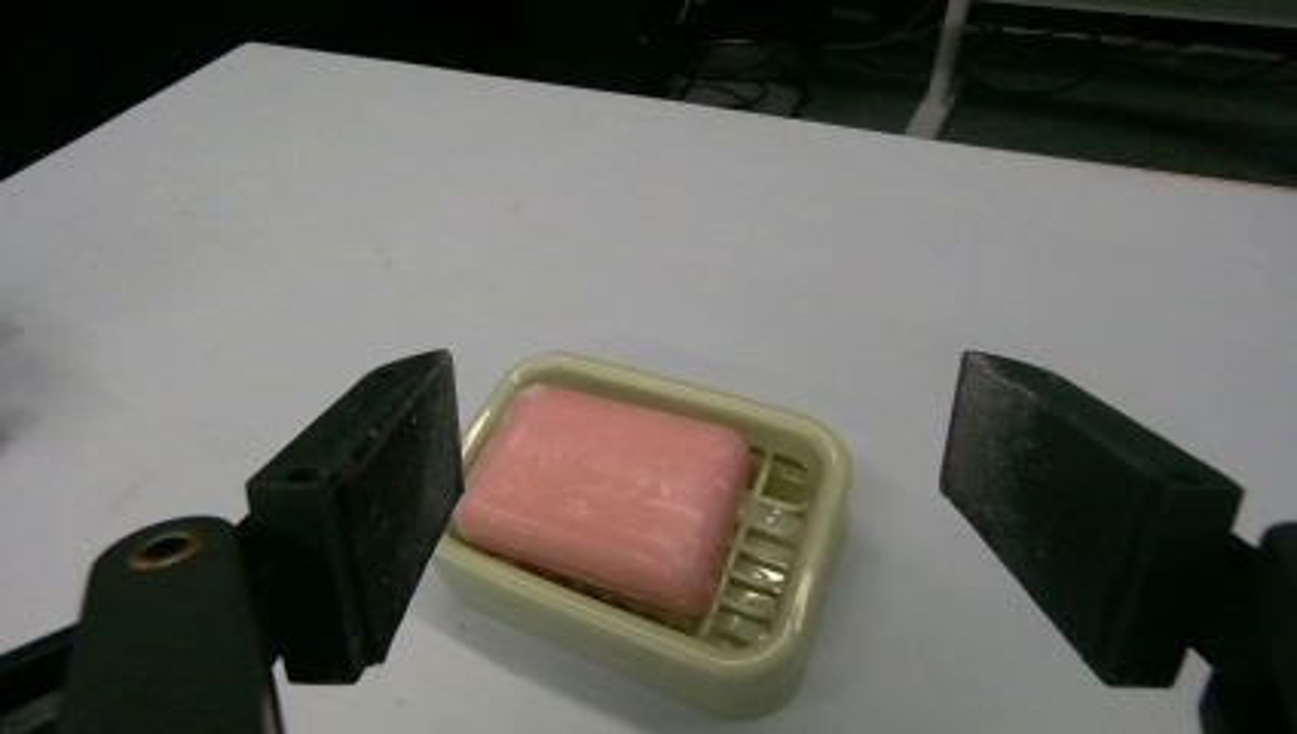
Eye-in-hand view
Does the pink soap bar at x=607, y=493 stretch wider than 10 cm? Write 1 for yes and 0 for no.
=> 0
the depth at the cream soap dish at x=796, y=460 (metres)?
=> 0.210 m
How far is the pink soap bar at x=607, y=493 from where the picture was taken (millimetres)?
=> 188 mm
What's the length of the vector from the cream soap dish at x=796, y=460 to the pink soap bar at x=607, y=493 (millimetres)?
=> 63 mm
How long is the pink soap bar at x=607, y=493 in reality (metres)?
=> 0.076 m
